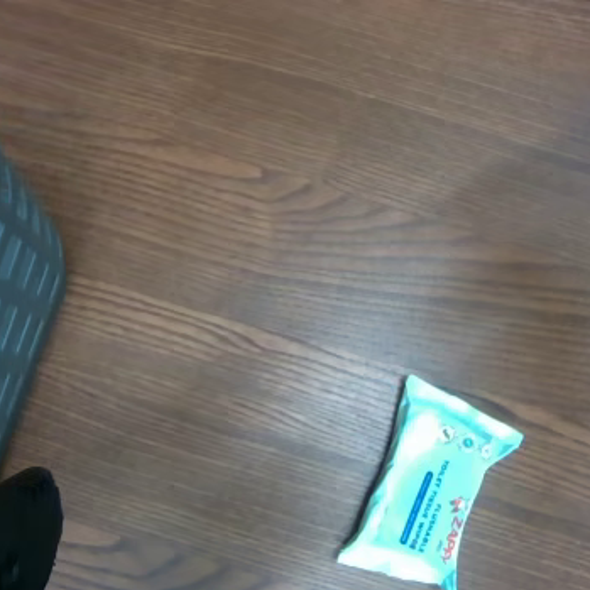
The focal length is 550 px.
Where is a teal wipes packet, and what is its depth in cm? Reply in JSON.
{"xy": [450, 440], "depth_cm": 37.3}
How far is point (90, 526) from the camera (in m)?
0.37
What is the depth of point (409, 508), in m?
0.36
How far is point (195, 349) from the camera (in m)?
0.40
